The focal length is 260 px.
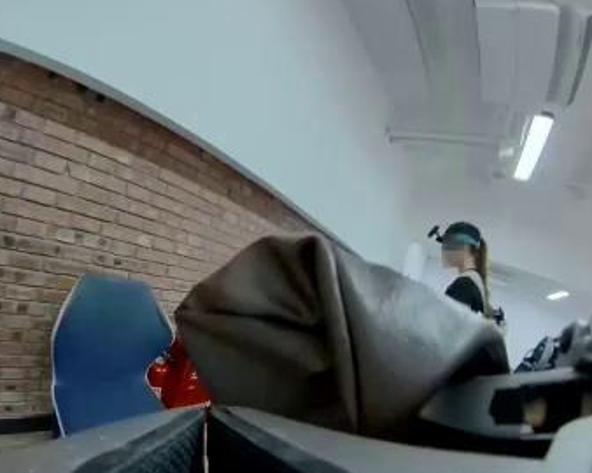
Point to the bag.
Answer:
[337, 331]

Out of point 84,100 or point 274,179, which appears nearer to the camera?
point 84,100

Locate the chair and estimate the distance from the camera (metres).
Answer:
[104,360], 0.661 metres

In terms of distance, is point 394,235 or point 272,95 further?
point 394,235

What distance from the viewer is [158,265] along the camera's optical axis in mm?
1052

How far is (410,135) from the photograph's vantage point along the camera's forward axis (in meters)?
2.957

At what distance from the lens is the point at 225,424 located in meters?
0.084

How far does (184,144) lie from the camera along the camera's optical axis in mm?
1080

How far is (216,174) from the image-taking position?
126.1 cm

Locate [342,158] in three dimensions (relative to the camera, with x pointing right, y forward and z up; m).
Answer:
(0.361, 2.086, 0.585)

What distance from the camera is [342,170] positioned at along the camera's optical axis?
212.4 cm

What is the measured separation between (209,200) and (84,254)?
64.5cm

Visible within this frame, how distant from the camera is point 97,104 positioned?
728mm

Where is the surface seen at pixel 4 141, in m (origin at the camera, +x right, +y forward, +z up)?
(-0.847, 0.477, 0.349)

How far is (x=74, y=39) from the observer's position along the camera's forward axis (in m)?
0.512

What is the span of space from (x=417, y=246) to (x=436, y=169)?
1.750 meters

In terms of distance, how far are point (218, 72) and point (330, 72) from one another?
1072 millimetres

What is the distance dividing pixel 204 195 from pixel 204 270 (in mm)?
389

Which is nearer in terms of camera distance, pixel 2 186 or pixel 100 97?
pixel 2 186
